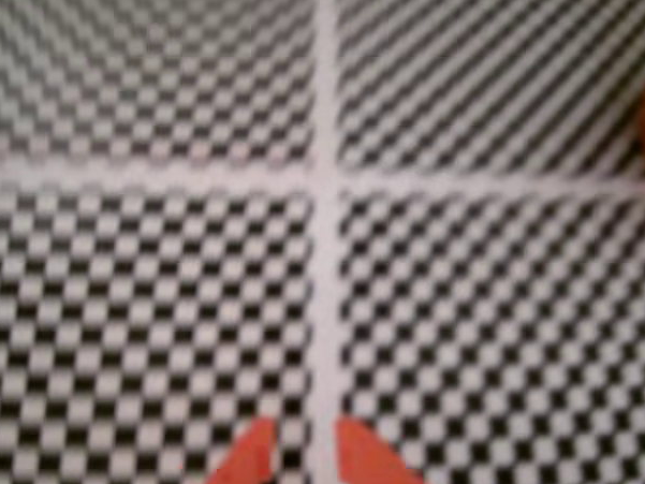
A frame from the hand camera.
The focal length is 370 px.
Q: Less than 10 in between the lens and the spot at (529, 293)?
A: yep
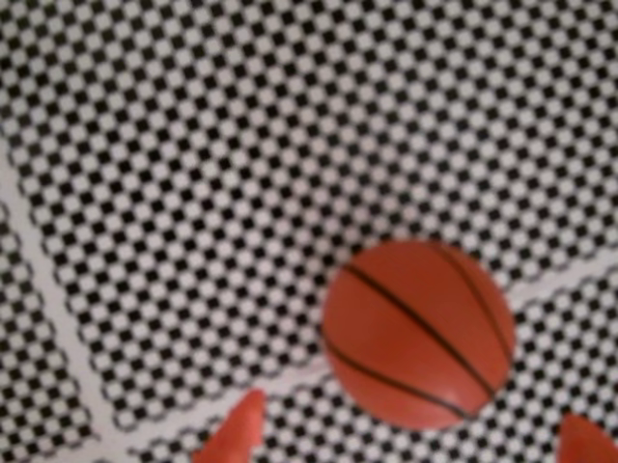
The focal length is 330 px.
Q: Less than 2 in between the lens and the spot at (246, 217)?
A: nope
